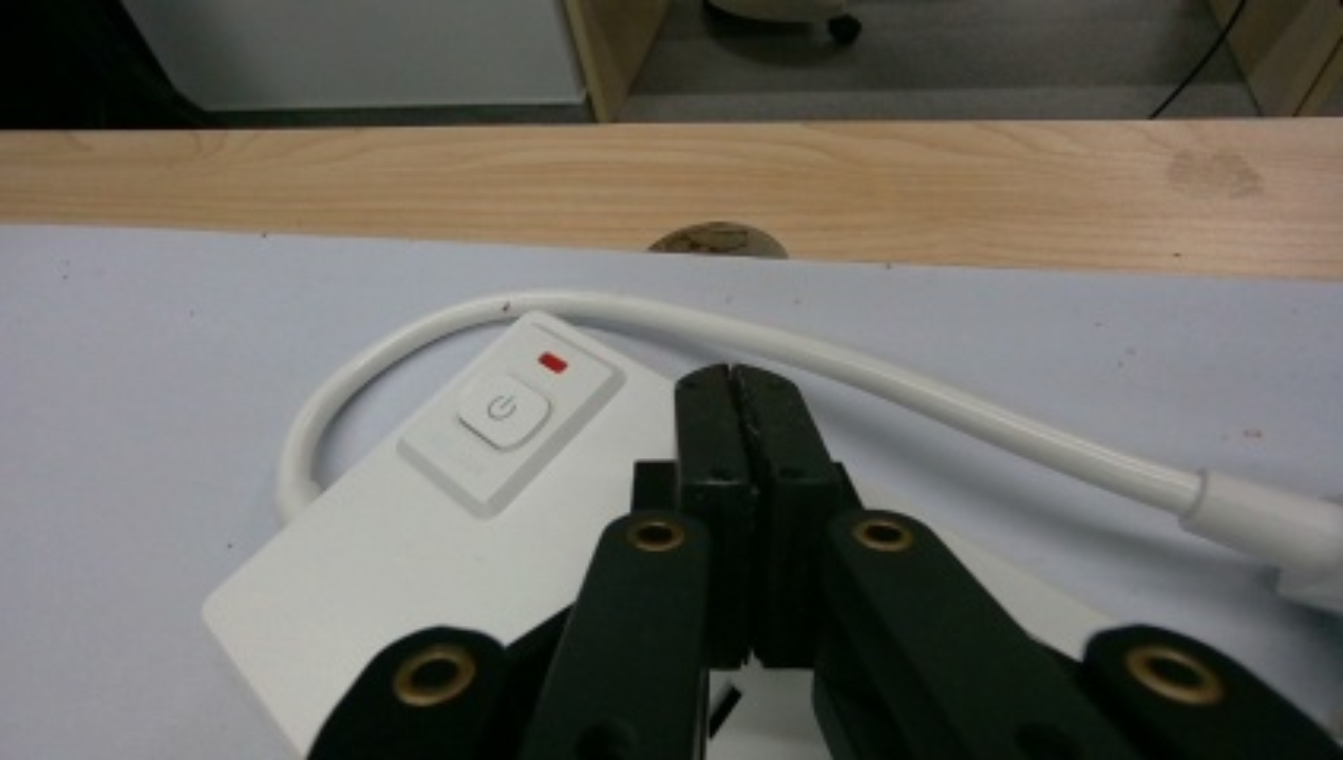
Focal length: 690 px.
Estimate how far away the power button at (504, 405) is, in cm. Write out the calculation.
Physical size ≈ 1.2 cm
Endpoints: (484, 435), (521, 383)
Size in pixels = √((521 − 484)² + (435 − 383)²) = 64 px
Depth = focal length × physical size / size in pixels = 690 × 1.2 / 64 = 12.9 cm
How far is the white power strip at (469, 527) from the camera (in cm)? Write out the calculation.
Physical size ≈ 8.2 cm
Endpoints: (267, 706), (646, 371)
Size in pixels = √((646 − 267)² + (706 − 371)²) = 506 px
Depth = focal length × physical size / size in pixels = 690 × 8.2 / 506 = 11.2 cm
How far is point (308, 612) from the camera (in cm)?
11.3
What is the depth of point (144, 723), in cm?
13.0
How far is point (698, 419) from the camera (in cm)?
9.3
